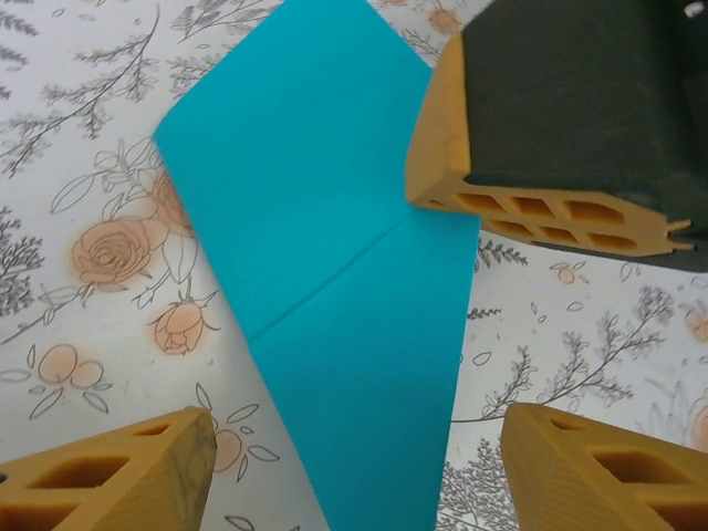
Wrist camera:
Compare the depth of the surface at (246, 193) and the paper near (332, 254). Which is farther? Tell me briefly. The surface at (246, 193) is further away.
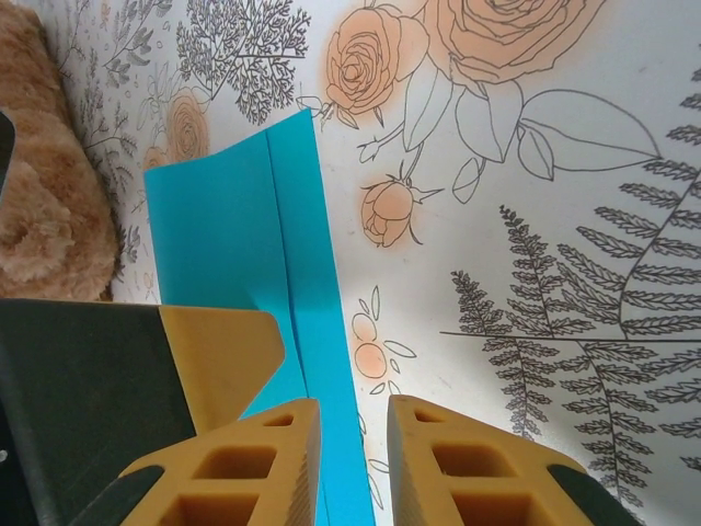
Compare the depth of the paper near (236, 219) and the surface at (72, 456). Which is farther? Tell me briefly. The paper near (236, 219) is further away.
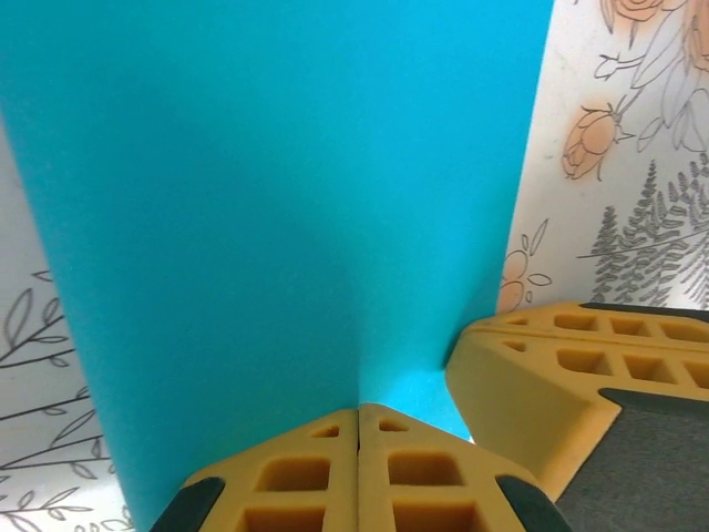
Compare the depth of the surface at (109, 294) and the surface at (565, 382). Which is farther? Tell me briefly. The surface at (565, 382) is further away.
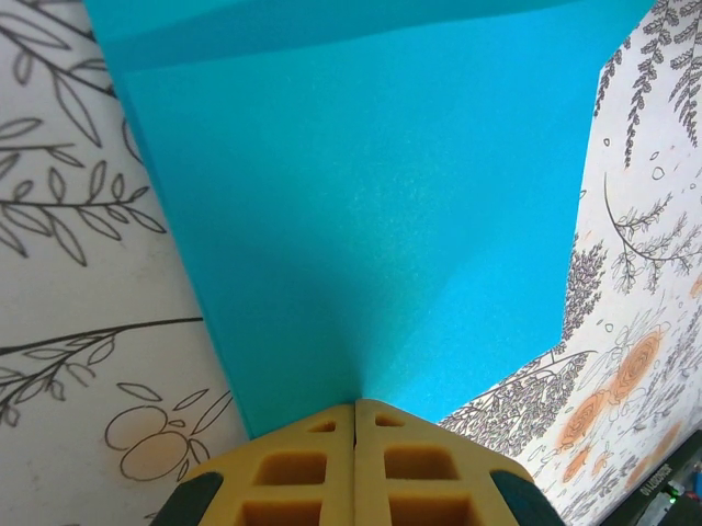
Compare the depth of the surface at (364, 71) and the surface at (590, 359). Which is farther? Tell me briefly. The surface at (590, 359) is further away.
